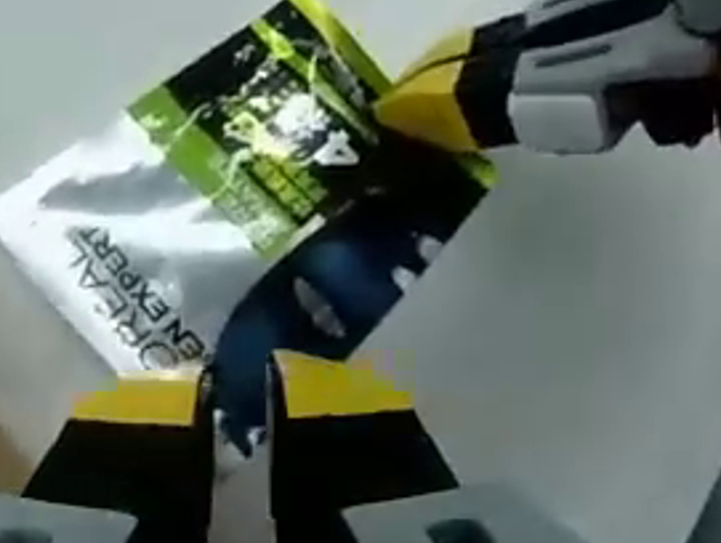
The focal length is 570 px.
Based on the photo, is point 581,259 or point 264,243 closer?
point 264,243

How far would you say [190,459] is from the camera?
82 mm

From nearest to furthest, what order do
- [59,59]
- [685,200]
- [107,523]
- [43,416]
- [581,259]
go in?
[107,523]
[43,416]
[59,59]
[581,259]
[685,200]

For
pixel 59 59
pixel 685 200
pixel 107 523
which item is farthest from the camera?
pixel 685 200

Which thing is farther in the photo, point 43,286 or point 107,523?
point 43,286

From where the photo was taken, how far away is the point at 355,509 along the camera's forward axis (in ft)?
0.238

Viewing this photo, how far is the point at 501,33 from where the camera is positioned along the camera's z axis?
0.623 feet

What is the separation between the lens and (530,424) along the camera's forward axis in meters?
0.219

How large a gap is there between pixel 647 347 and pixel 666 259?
5.0 cm

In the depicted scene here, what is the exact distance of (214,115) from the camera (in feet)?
0.650

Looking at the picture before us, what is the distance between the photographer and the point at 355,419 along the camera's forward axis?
0.094 m

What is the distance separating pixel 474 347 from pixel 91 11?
204 millimetres

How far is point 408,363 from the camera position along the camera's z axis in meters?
0.206

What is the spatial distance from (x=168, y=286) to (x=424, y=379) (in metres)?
0.097

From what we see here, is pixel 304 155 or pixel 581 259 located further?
pixel 581 259

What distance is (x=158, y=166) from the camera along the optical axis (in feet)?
0.612

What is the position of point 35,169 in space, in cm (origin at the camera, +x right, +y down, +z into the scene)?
(-11.2, -3.2, 17.0)

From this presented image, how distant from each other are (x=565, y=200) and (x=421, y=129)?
9.2 centimetres

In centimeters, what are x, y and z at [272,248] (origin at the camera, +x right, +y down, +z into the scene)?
(-3.0, -0.8, 19.5)

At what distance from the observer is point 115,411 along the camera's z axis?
90mm

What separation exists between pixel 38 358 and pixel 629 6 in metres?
0.230

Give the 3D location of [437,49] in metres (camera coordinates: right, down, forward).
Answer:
(0.032, -0.083, 0.205)

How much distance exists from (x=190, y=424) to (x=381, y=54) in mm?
193
